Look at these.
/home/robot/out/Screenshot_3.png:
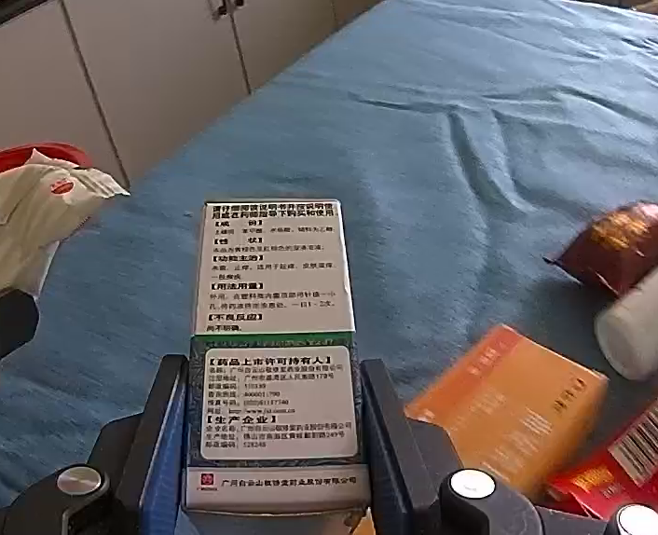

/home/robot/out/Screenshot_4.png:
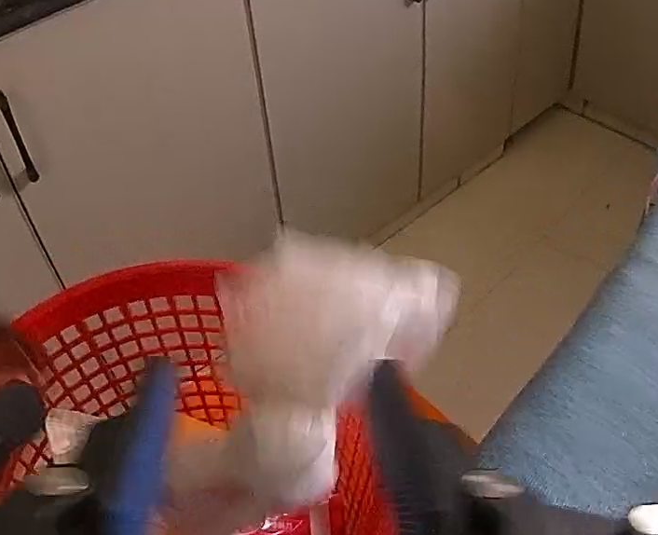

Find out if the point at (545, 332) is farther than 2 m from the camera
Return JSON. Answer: {"answer": false}
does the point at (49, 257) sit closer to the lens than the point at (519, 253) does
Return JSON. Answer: {"answer": true}
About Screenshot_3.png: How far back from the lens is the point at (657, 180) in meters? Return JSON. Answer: {"answer_m": 0.280}
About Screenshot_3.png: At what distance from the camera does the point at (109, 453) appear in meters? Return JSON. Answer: {"answer_m": 0.086}
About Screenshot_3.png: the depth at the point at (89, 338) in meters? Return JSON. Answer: {"answer_m": 0.241}
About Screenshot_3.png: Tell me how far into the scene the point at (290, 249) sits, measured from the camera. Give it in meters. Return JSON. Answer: {"answer_m": 0.130}
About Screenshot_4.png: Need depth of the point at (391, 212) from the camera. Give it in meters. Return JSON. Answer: {"answer_m": 1.276}
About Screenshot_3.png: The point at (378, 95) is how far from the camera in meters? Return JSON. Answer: {"answer_m": 0.384}
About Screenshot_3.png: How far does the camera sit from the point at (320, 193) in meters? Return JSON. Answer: {"answer_m": 0.306}
